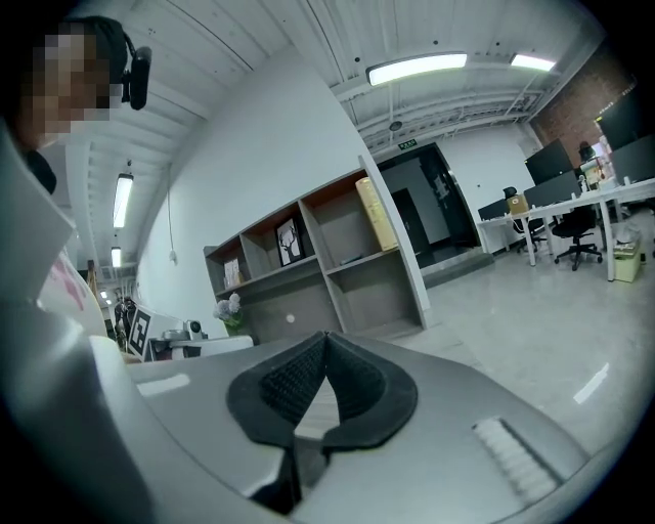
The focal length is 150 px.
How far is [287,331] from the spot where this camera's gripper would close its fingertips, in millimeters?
731

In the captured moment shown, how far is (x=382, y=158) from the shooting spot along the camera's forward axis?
2.817 meters

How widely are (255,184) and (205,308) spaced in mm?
1069

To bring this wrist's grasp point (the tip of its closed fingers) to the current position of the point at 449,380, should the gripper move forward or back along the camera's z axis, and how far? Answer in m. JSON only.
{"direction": "back", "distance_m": 0.067}

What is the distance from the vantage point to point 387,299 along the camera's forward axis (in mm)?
572

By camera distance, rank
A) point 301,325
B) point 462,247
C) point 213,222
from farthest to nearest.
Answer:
1. point 462,247
2. point 213,222
3. point 301,325

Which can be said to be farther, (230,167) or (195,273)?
(195,273)

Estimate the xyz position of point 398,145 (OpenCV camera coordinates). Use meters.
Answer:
(1.223, -1.888, 2.204)

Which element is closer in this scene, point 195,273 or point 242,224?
point 242,224

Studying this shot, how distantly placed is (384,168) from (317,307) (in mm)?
3586

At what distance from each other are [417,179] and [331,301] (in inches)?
151.39

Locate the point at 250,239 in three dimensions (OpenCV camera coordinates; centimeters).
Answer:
(-34.8, -7.0, 65.4)

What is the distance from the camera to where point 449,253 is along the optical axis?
284.9 centimetres

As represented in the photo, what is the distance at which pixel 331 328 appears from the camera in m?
0.650

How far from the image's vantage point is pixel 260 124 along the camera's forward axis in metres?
0.754

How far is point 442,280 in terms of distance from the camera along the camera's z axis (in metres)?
2.379

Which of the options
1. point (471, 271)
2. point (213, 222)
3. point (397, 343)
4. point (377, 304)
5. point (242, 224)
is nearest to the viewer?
point (397, 343)

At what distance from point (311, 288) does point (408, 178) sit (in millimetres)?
3802

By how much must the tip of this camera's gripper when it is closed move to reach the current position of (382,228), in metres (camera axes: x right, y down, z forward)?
(0.162, -0.129, 0.317)

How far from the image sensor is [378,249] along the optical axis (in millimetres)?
576

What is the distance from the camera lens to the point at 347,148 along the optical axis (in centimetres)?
59.4

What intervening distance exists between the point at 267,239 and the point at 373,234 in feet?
1.617

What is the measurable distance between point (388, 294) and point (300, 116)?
0.983 meters

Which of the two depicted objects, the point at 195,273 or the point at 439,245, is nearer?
the point at 195,273

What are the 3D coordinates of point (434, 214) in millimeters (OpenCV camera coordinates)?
(2489, -956, 3131)

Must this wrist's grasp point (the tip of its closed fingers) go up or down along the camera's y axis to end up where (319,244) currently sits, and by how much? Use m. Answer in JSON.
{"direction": "up", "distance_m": 0.094}

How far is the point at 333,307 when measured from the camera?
64.4 centimetres
